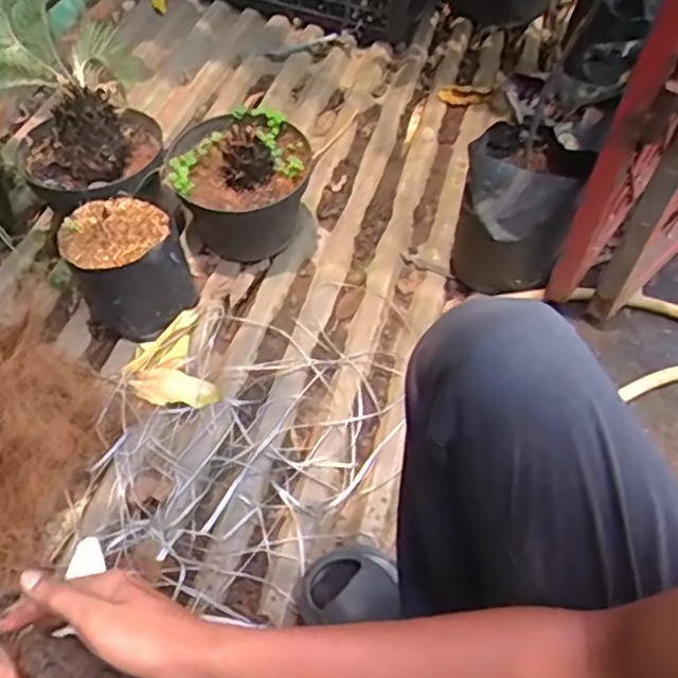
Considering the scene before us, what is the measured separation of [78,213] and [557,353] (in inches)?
28.46

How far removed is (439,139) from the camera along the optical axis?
52.08 inches

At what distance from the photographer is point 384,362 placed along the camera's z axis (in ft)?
3.207

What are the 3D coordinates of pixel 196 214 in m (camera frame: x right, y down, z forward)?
(-0.211, -0.184, 1.010)

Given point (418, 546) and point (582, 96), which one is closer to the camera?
point (418, 546)

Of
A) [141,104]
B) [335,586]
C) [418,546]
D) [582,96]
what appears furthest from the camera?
[141,104]

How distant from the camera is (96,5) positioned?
1589 mm

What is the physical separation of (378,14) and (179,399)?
1004 mm

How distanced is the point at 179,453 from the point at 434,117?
0.878 m

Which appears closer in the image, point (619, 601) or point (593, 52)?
point (619, 601)

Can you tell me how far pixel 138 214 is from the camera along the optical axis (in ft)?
3.090

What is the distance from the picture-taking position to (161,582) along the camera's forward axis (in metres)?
0.780

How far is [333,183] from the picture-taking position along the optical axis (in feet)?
3.950

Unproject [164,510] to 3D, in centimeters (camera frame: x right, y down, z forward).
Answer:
(-21.2, 20.8, 83.1)

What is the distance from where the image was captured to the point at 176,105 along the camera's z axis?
4.487 feet

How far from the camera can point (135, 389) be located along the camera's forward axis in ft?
3.026

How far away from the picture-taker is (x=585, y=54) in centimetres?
118.0

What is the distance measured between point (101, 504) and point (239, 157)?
507 mm

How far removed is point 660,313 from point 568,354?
0.710 meters

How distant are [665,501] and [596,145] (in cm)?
72.5

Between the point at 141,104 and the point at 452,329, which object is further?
the point at 141,104

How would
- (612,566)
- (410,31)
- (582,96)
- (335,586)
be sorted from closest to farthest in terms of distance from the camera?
(612,566)
(335,586)
(582,96)
(410,31)

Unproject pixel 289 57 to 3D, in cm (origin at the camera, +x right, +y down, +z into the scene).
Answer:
(-10.7, -60.8, 147.6)
